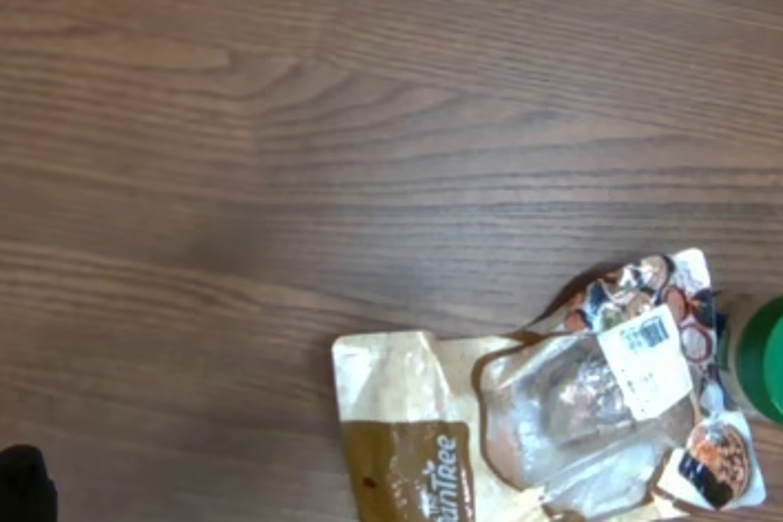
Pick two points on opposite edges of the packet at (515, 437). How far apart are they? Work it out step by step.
True span ≈ 19.8 cm
Edge pixels: (352, 479), (716, 387)
Span in pixels = √((716 − 352)² + (479 − 387)²) = 375 px
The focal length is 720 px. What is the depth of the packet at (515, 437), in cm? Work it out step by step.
Distance from the camera = focal length × true span / span in pixels = 720 × 19.8 / 375 = 38.0 cm
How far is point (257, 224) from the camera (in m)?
0.396
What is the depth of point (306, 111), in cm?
40.2
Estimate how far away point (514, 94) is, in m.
0.412
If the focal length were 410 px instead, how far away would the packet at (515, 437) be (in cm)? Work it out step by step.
Distance from the camera = focal length × true span / span in pixels = 410 × 19.8 / 375 = 21.6 cm
